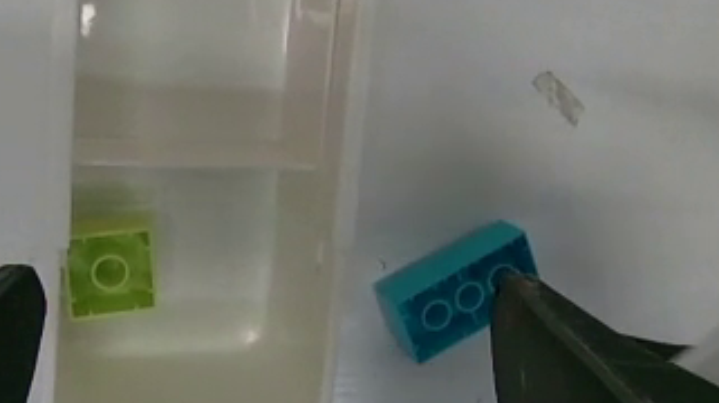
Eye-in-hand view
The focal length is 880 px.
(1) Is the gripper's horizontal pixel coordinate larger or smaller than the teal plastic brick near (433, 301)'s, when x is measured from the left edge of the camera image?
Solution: smaller
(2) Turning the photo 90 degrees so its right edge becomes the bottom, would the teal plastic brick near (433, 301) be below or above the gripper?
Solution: below
